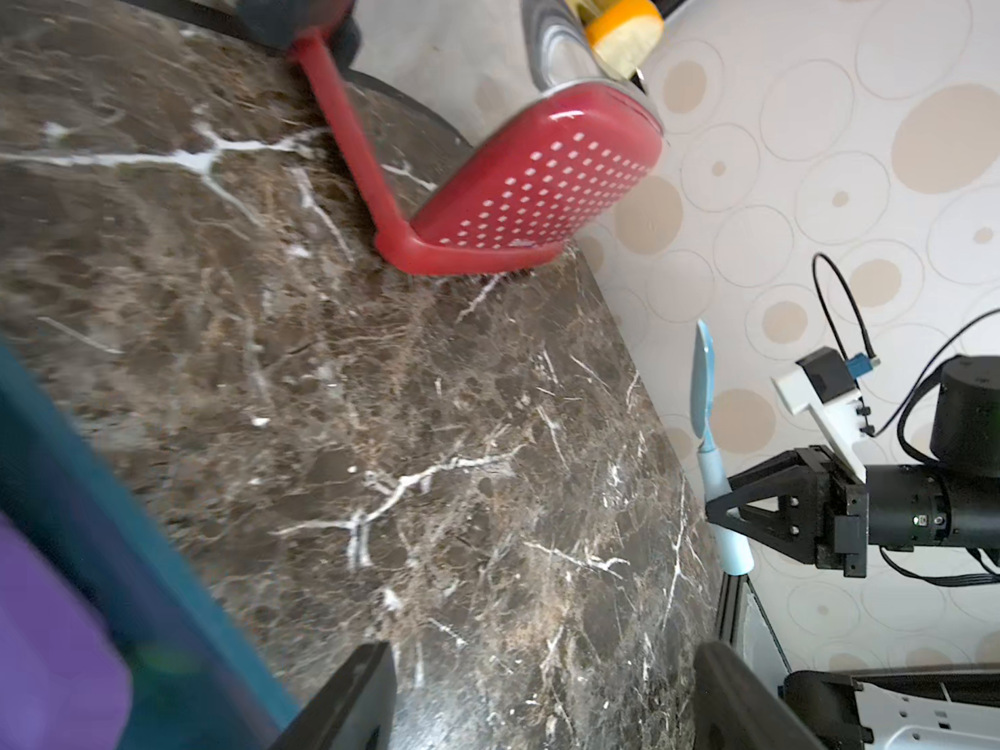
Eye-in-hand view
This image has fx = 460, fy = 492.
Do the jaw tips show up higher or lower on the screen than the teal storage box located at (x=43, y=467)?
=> lower
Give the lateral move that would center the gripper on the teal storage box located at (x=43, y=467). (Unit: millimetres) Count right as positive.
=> -148
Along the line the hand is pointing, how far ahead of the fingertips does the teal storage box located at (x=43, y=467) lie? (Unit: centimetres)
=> 5.1
